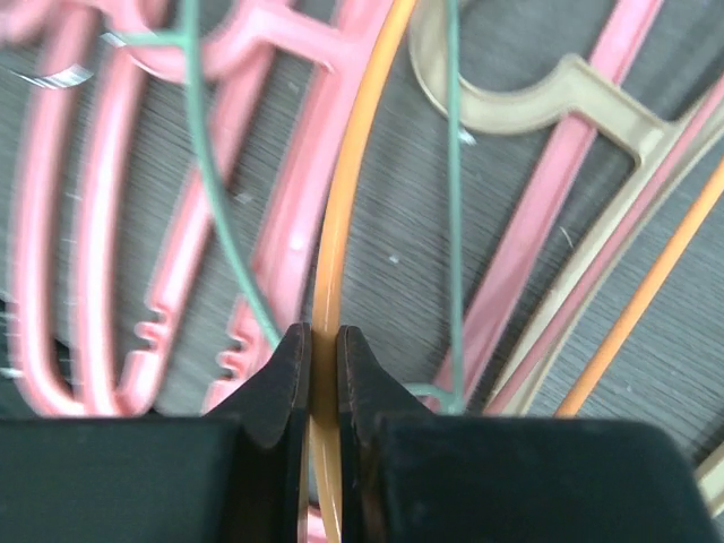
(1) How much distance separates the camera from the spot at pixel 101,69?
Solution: 24.3 cm
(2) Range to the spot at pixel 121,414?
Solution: 23.8 cm
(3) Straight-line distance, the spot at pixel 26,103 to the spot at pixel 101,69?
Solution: 4.6 cm
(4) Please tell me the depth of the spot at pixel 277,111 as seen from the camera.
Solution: 23.4 cm
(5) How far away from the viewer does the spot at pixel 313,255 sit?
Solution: 22.0 cm
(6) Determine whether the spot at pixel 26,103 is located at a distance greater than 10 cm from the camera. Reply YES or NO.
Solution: YES
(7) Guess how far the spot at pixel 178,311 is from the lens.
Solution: 23.3 cm
